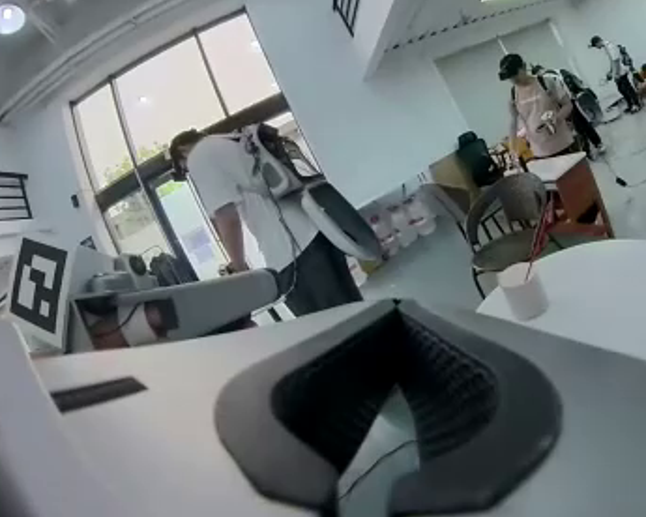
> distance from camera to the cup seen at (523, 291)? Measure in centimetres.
48.3 cm
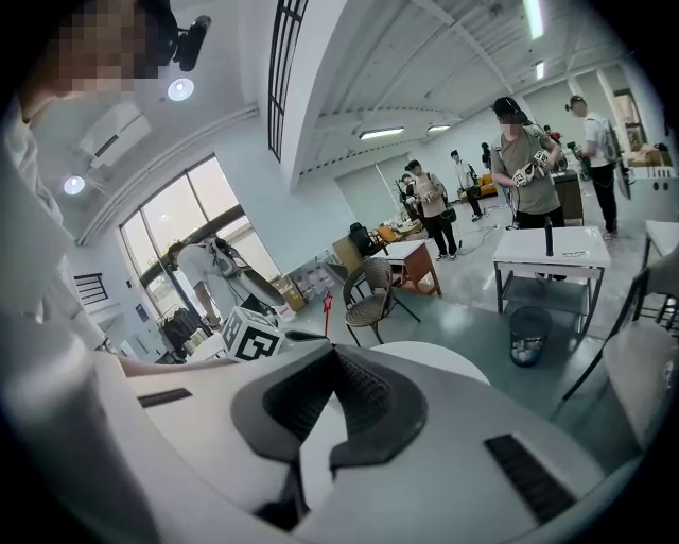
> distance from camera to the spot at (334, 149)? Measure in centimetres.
321.2 cm
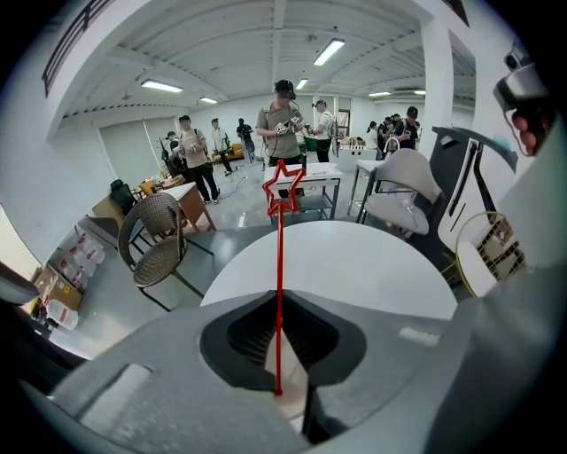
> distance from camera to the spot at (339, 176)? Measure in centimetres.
111.5 cm
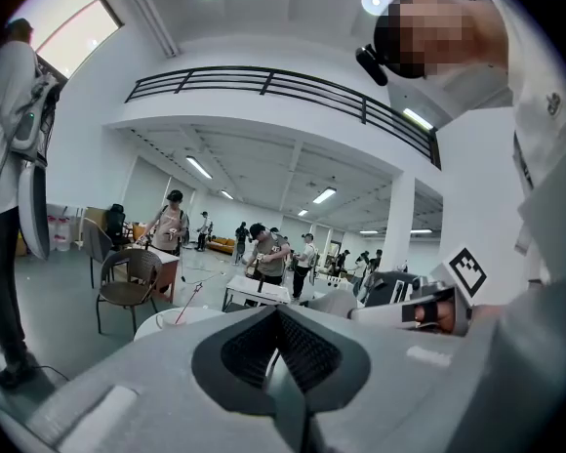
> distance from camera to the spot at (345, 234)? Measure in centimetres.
517.7 cm
